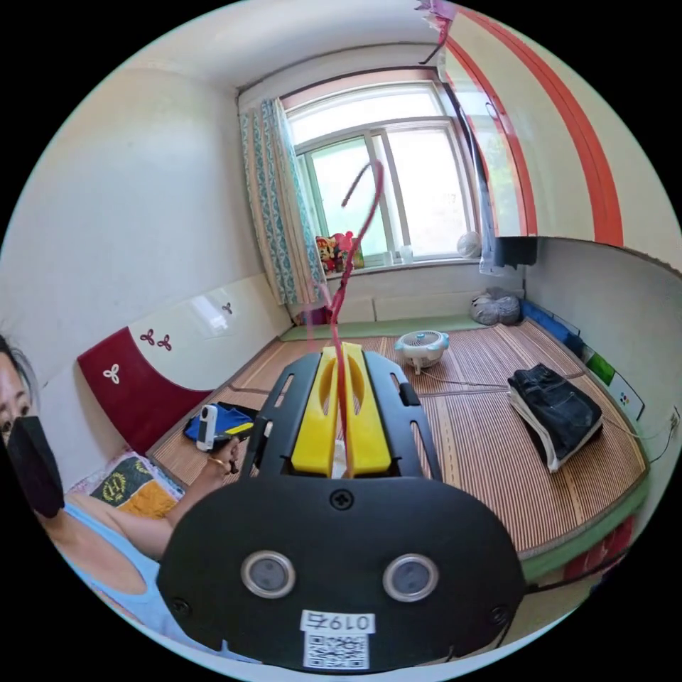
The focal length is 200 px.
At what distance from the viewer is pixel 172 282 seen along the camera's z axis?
974 mm

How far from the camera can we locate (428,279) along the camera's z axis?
167.9 centimetres

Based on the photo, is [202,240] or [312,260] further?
[312,260]

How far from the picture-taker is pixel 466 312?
1674 mm

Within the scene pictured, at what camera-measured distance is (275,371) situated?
1.421 meters

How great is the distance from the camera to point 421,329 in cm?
160.5

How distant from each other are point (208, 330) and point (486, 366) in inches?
71.09

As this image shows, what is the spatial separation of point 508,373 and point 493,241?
988 mm

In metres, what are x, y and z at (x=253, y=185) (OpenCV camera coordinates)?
(-0.928, -1.642, 1.529)

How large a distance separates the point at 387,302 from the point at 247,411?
1.510 m

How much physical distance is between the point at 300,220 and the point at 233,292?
909 mm

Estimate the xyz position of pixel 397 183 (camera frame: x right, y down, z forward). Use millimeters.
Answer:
(549, -1649, 1590)

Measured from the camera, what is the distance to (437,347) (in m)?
0.982

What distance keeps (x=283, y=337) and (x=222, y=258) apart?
95.7cm

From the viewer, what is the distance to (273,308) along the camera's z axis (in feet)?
6.403

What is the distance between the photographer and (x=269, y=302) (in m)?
1.913

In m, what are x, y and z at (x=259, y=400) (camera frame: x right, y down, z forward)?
(-0.516, 0.334, 1.137)

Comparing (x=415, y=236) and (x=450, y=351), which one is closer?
(x=450, y=351)

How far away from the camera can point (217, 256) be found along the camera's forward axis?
4.408ft

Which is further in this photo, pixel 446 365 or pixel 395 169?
pixel 395 169

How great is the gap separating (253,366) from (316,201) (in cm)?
184.1

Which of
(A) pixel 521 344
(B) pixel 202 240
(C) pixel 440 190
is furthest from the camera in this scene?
(C) pixel 440 190

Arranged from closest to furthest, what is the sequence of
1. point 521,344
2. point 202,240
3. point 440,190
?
point 521,344 < point 202,240 < point 440,190
